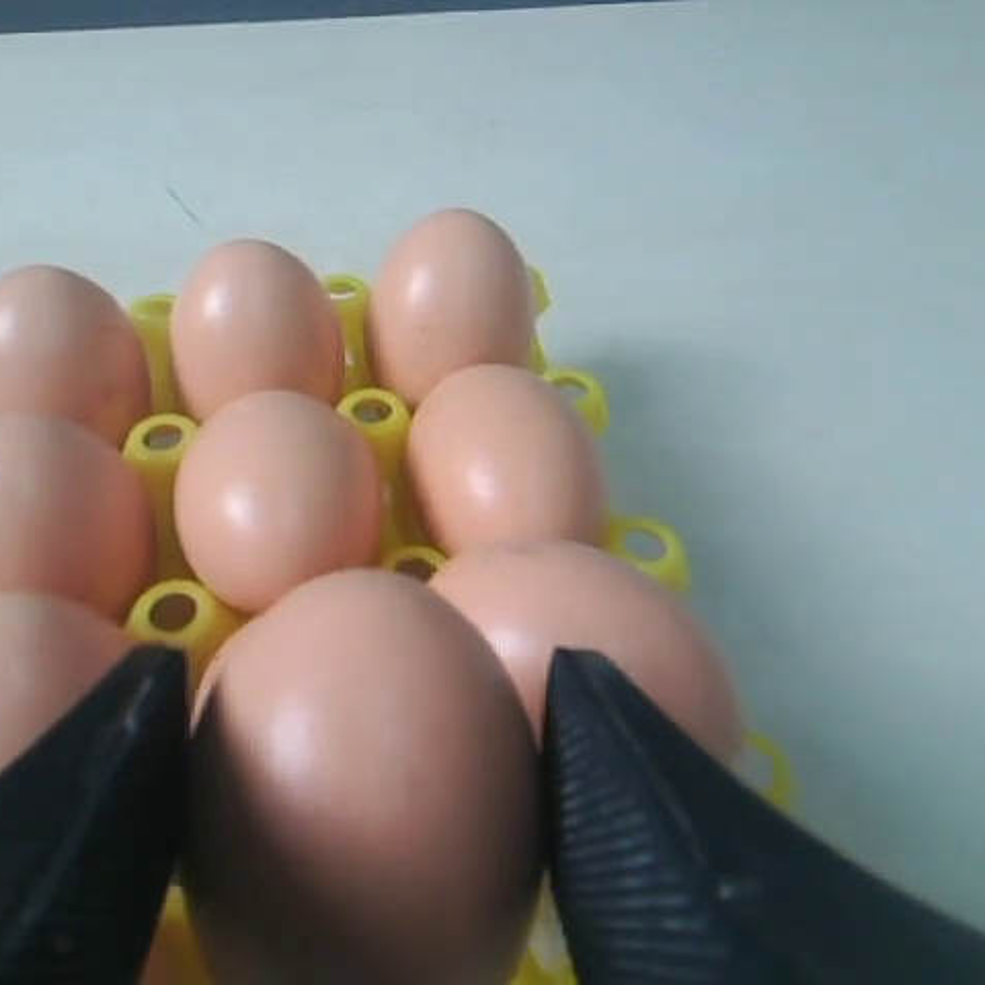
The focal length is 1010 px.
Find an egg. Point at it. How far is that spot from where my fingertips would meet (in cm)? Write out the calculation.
Where the fingertips would meet: at (372, 718), depth ≈ 12.0 cm
Egg: at (364, 805), depth ≈ 9.7 cm
Ahead = object depth - fingertip depth = 9.7 - 12.0 = -2.3 cm
Right of the fingertips ≈ -0.1 cm
Down from the fingertips ≈ 0.2 cm
Distance = sqrt(ahead^2 + right^2 + down^2) = sqrt((-2.3)^2 + (-0.1)^2 + 0.2^2) = 2.3 cm
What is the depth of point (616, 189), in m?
0.373
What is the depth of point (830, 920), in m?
0.067
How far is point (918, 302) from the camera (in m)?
0.333
